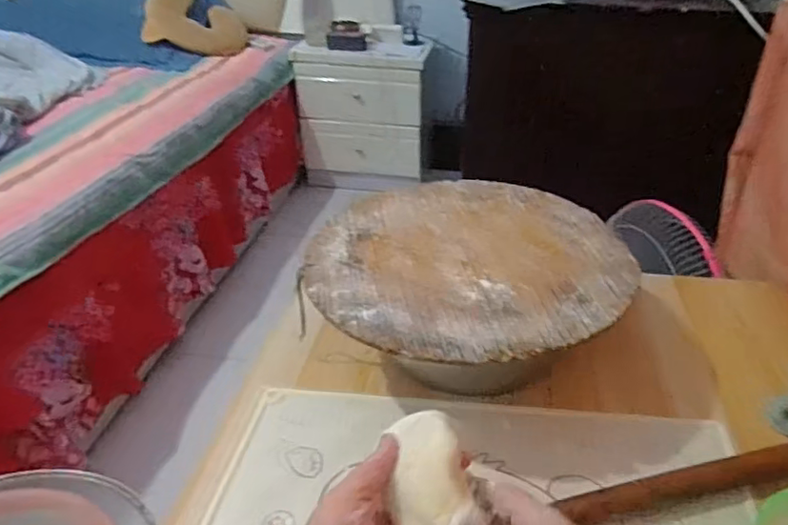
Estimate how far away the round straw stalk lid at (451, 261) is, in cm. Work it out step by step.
Edge pixels: (302, 271), (640, 271)
True span ≈ 38.6 cm
Span in the image = 640 - 302 = 338 px
Focal length ≈ 570 px
Depth = focal length · true span / span in the image = 570 · 38.6 / 338 = 65.1 cm
